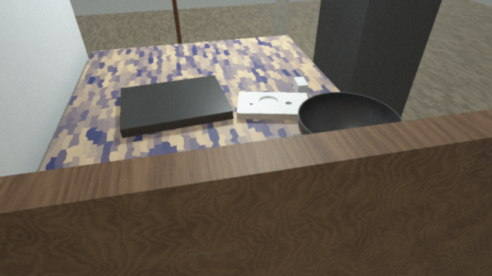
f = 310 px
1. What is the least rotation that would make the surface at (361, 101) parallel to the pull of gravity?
8 degrees
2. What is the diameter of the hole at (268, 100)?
4.7 centimetres
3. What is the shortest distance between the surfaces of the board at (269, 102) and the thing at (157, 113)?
0.7 centimetres
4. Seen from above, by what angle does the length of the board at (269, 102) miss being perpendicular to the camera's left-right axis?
87 degrees
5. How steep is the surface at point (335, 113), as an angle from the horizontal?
50 degrees
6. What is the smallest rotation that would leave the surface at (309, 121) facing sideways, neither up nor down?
39 degrees
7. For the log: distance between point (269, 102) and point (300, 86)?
9.5 centimetres
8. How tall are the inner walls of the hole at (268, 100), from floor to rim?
0.5 centimetres
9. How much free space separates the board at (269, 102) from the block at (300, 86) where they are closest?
0.8 centimetres
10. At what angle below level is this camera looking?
37 degrees
